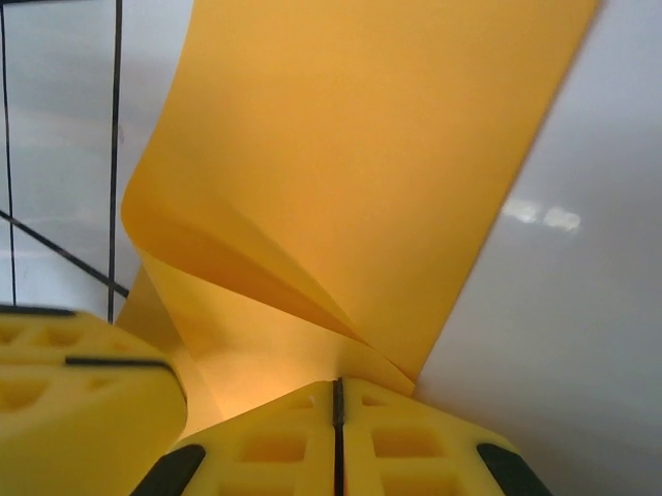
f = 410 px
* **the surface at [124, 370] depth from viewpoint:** 3.4 inches
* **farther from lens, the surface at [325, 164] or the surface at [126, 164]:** The surface at [126, 164]
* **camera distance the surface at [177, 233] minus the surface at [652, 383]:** 2.4 inches
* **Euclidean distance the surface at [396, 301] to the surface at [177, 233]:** 2.9 inches
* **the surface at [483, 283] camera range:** 2.9 inches
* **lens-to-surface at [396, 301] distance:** 3.3 inches
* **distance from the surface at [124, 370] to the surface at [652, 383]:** 3.8 inches
